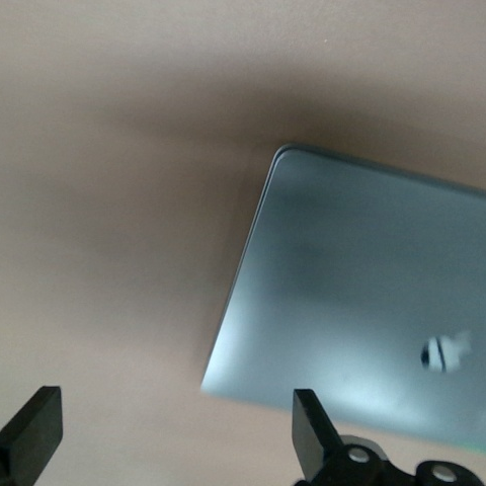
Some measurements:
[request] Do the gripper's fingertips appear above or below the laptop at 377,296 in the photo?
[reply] below
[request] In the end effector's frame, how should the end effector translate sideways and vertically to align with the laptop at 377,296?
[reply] 124 mm right; 22 mm up
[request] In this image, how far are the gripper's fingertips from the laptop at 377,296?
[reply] 157 mm
